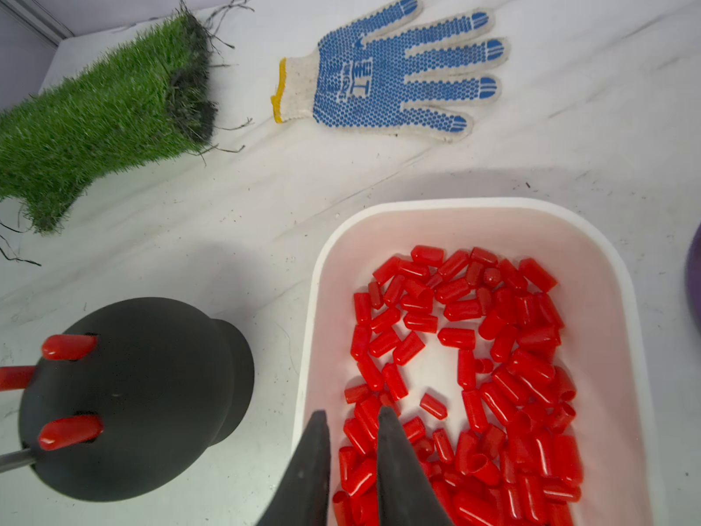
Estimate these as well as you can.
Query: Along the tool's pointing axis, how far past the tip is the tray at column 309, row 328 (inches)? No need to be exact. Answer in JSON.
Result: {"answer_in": 3}
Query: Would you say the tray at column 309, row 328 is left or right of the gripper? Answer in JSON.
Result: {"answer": "left"}
